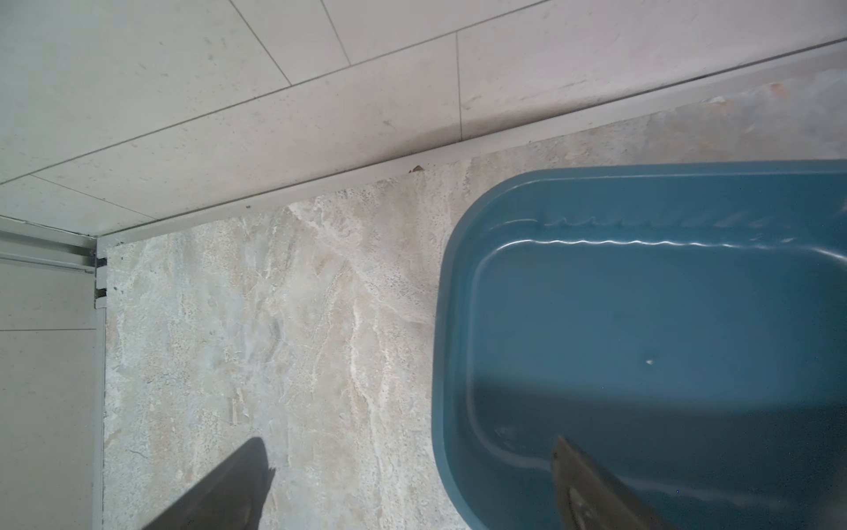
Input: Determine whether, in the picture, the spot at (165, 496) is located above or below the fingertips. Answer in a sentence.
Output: In the picture, the spot at (165, 496) is below the fingertips.
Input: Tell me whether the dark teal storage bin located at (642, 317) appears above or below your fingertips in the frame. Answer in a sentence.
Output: The dark teal storage bin located at (642, 317) appears above the fingertips in the frame.
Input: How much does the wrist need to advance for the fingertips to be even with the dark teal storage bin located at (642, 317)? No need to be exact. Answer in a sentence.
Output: Along the tool axis, the dark teal storage bin located at (642, 317) sits beyond the tool tip by 8 cm.
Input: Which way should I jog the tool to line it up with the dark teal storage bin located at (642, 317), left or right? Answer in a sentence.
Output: With the gripper as reference, the dark teal storage bin located at (642, 317) sits to the right.
